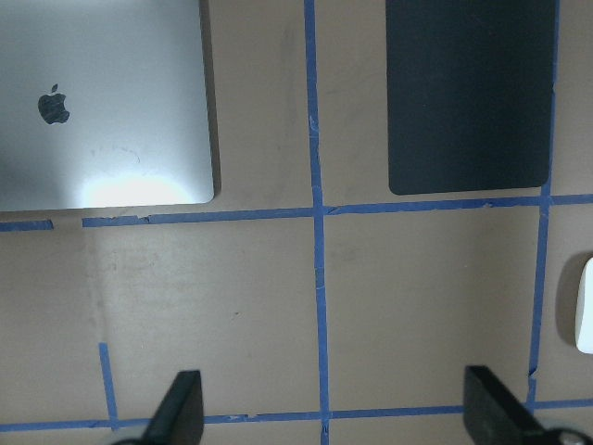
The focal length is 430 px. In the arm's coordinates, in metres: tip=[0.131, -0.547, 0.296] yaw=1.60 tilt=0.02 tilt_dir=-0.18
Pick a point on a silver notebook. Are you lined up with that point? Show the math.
Silver notebook: at (104, 104)
Where the gripper would land: (311, 239)
Offset right in the picture ≈ -0.202 m
Offset up in the picture ≈ 0.143 m
Picture right, in the arm's axes = (cos(yaw), sin(yaw)) = (cos(1.60), sin(1.60)) = (-0.029, 1.000)
Picture up, in the arm's axes = (-sin(yaw), cos(yaw)) = (-1.000, -0.029)
Move = offset right × picture right + offset up × picture up = -0.202 × (-0.029, 1.000) + 0.143 × (-1.000, -0.029) = (-0.137, -0.206) m
Goal = tip + move = (0.131, -0.547) + (-0.137, -0.206) = (-0.006, -0.753) m
Length of the move = √((-0.137)² + (-0.206)²) = 0.247 m
Lined up (within 0.02 m)? 0.247 ≥ 0.02, so no
